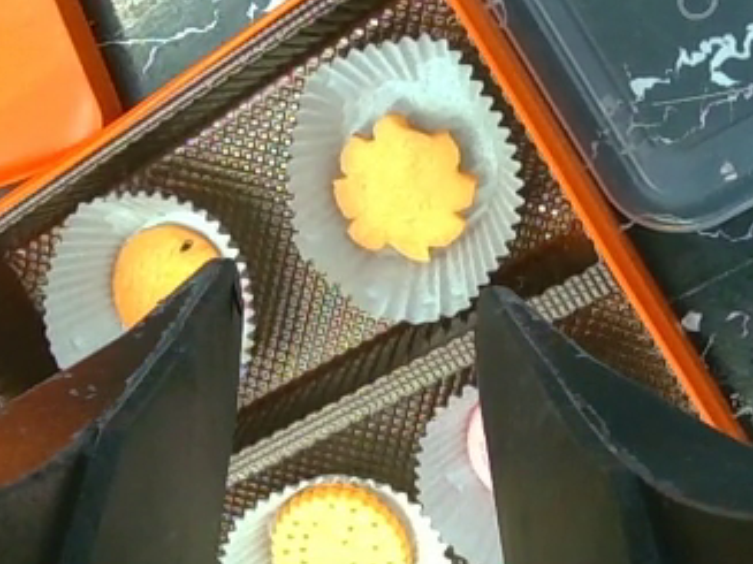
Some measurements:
I'd like to know the width of the white paper liner near 413,77.
A: 3.3 cm B: 6.7 cm
B
Guess how far the yellow-orange cookie near 341,544 is from the lens.
A: 15.3 cm B: 29.5 cm
B
